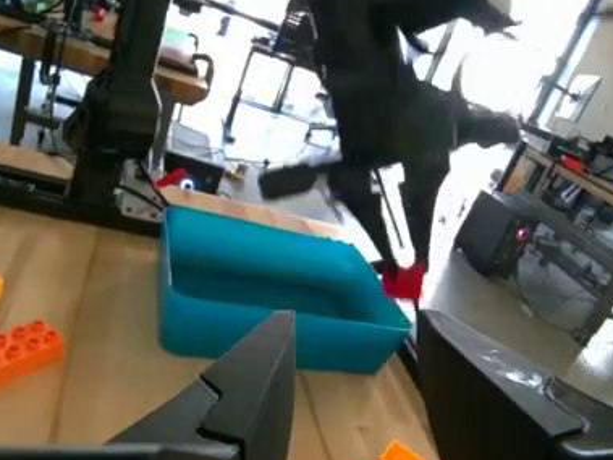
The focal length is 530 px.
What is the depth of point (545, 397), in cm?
7.0
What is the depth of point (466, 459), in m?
0.087
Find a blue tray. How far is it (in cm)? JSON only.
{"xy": [245, 269], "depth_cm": 64.5}
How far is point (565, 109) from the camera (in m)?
3.878
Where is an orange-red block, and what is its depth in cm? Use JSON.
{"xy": [0, 358], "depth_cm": 37.7}
